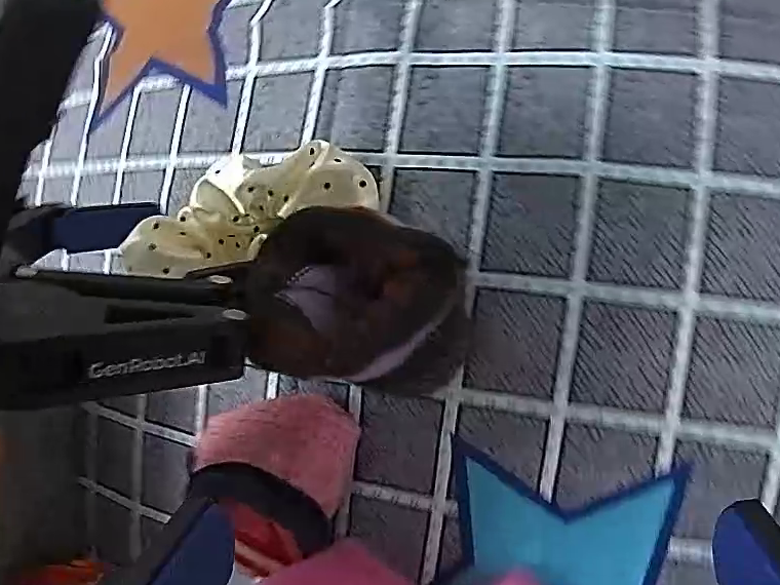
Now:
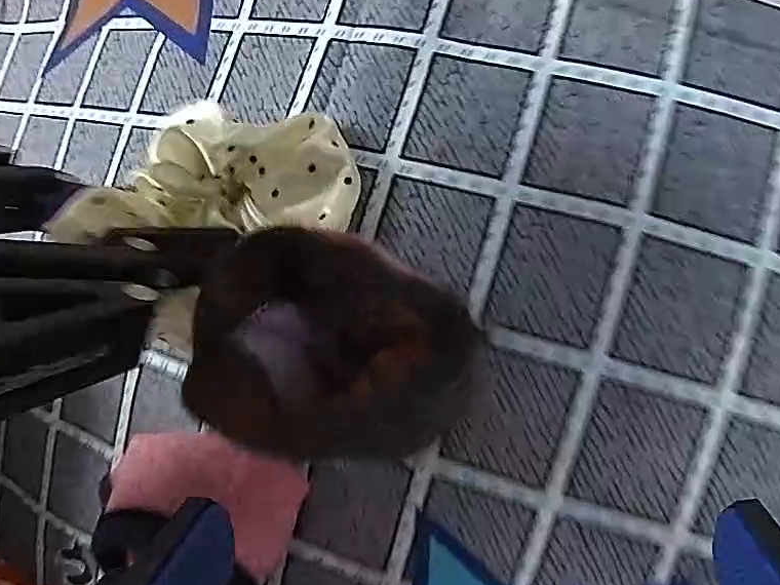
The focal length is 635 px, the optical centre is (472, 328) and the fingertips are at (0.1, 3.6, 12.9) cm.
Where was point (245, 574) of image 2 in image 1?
[318, 510]
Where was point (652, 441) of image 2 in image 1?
[635, 346]
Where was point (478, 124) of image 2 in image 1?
[454, 115]
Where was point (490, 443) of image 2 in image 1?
[502, 369]
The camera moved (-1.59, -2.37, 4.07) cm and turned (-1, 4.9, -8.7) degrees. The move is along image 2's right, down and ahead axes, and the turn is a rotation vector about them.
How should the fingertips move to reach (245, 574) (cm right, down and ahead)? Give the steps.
In image 1: (318, 510)
Lens distortion: too large to triangulate
Depth by eye ~ 17.1 cm
Right of the camera ~ -6.8 cm
Down from the camera ~ 7.4 cm
From the fingertips = (right, down, depth) - fingertips = (-6.8, 7.4, 17.1) - (0.1, 3.6, 12.9) = (-6.9, 3.8, 4.2) cm
If I closed now, would that point be between the fingertips? no
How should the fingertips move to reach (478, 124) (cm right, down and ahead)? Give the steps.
In image 1: (454, 115)
Lens distortion: small
Without the rotation = (454, 115) rotated by (1, -4.9, 8.7) degrees = (433, 97)
Shift in x = 433 - 478 = -45 px
Pixels from centre = 433 - 472 = -39 px
Depth = (focal length * move right - pixels from centre * move ahead) / shift = (635 * (-1.59) - (-39) * 4.07) / (-45) = (-1009.65 - (-158.73)) / (-45) = -850.92 / (-45) = 18.9 cm
Right of the camera ~ 0.2 cm
Down from the camera ~ -6.3 cm
From the fingertips = (right, down, depth) - fingertips = (0.2, -6.3, 18.9) - (0.1, 3.6, 12.9) = (0.1, -9.9, 6.0) cm
If I closed now, would that point be between the fingertips? no
